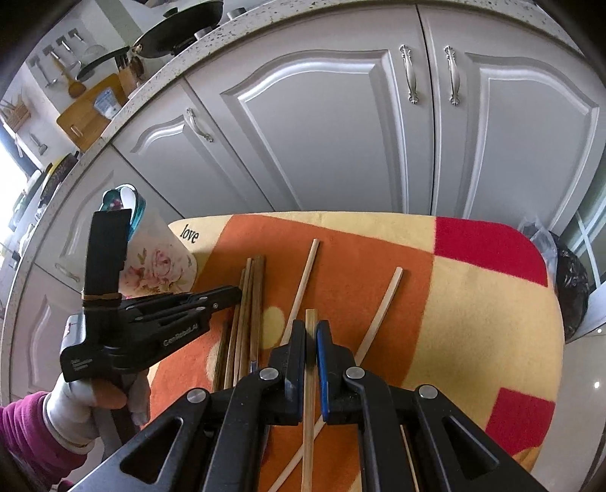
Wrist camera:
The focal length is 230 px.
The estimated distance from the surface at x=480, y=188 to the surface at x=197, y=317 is 55.2 centimeters.
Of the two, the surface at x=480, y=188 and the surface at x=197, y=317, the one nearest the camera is the surface at x=197, y=317.
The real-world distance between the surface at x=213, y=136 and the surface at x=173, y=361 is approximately 48.2 centimeters.
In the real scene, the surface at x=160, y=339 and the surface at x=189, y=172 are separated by 63.8 centimeters, point to point.
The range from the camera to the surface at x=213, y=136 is 45.6 centimeters.
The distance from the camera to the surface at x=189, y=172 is 59.7 centimeters.
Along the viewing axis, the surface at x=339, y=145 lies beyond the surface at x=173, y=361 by 18.7 centimeters.
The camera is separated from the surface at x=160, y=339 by 11.9 centimeters.
